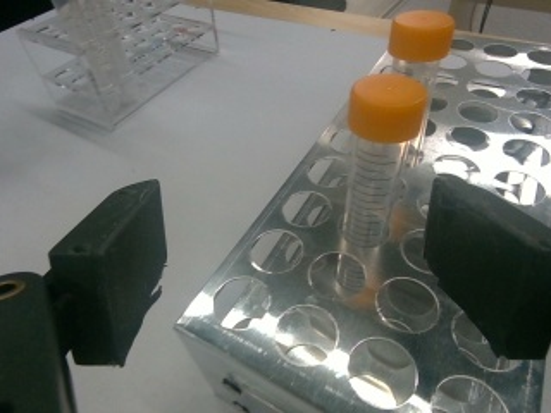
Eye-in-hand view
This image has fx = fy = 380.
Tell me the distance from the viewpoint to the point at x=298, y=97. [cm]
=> 33.7 centimetres
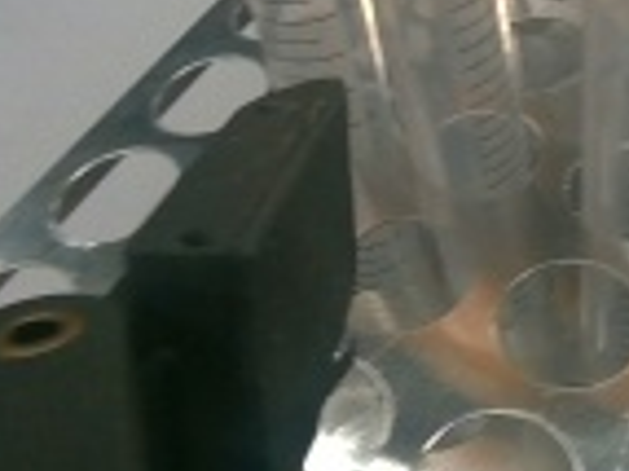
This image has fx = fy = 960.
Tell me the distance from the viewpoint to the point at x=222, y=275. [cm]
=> 7.3 centimetres
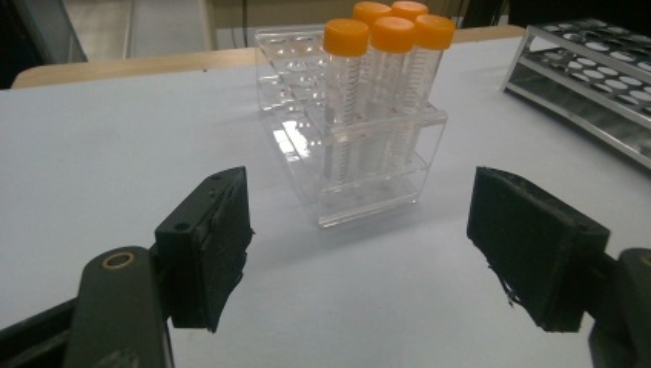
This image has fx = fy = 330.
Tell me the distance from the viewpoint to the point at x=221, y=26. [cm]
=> 143.6 centimetres
